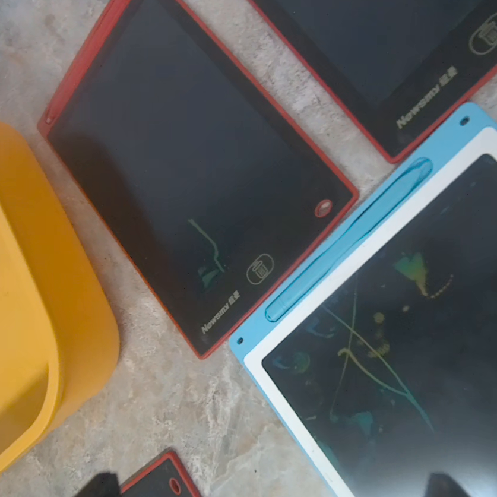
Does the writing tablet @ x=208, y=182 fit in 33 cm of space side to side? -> Yes
